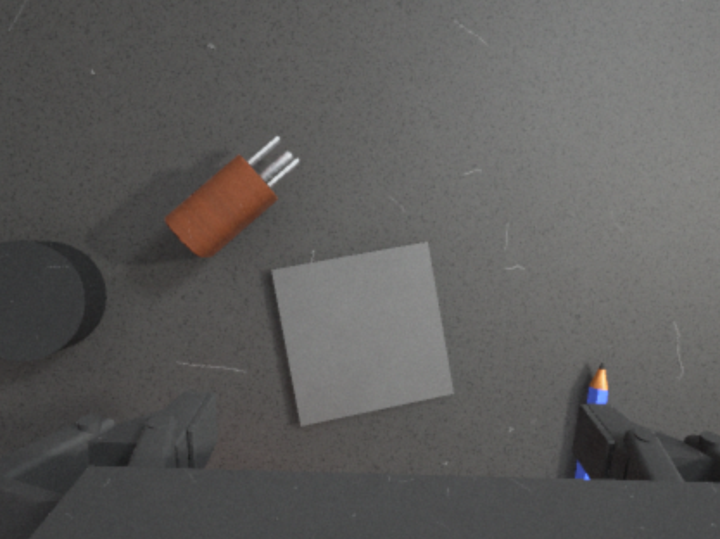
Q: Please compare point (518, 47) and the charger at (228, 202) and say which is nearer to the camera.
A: charger at (228, 202)
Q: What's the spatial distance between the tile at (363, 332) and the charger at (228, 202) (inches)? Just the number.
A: 3.6
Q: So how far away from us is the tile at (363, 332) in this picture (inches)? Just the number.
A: 9.9
